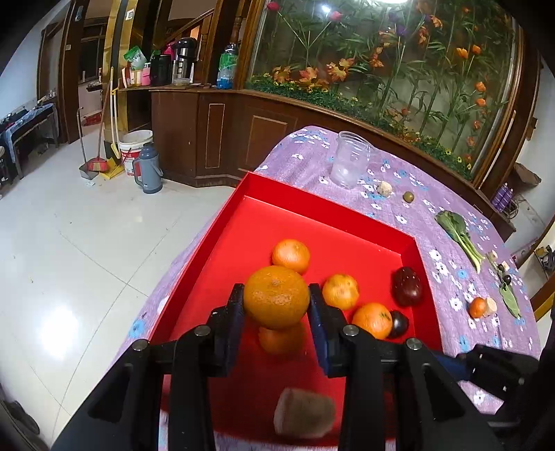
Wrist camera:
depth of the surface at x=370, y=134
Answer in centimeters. 108.9 centimeters
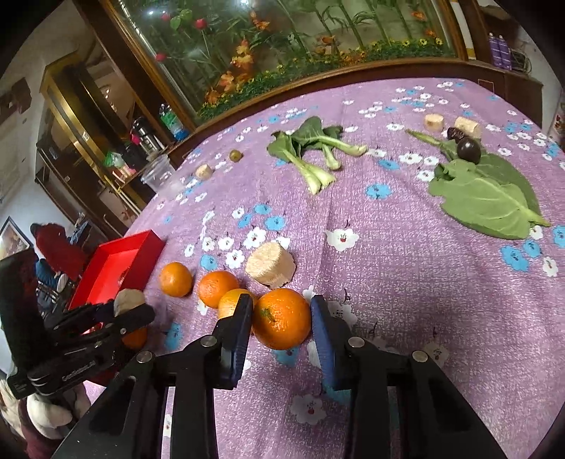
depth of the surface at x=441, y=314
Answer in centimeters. 9.7 centimeters
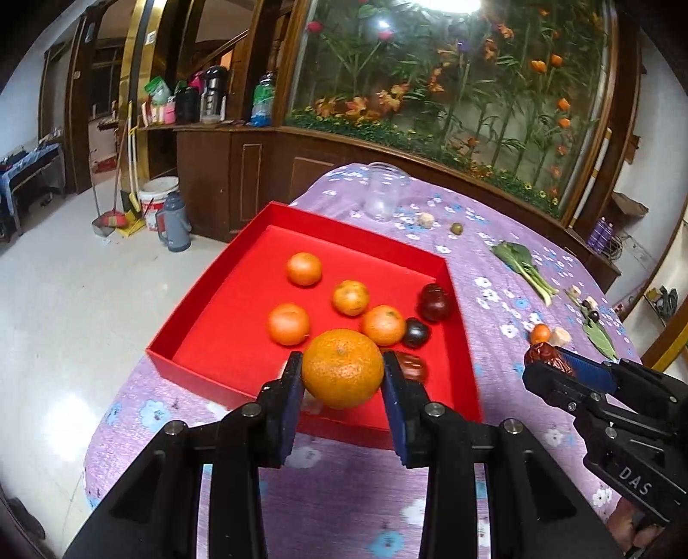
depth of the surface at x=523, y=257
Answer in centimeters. 45.4 centimeters
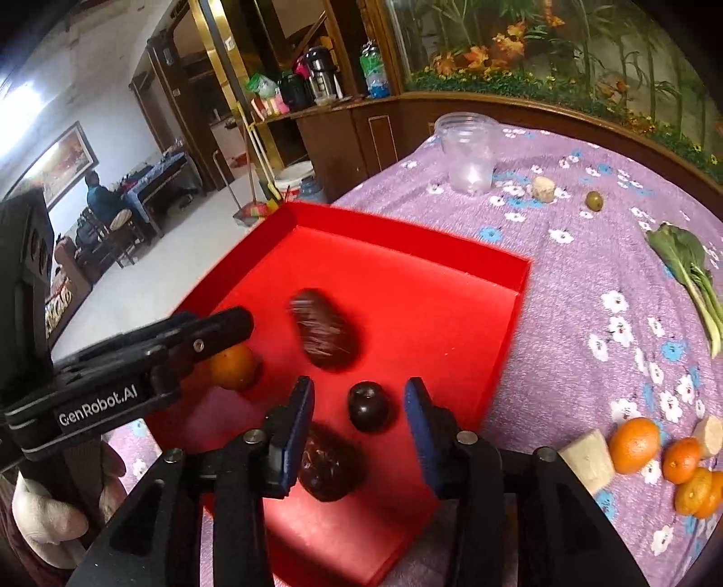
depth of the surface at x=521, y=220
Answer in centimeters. 23.8 centimeters
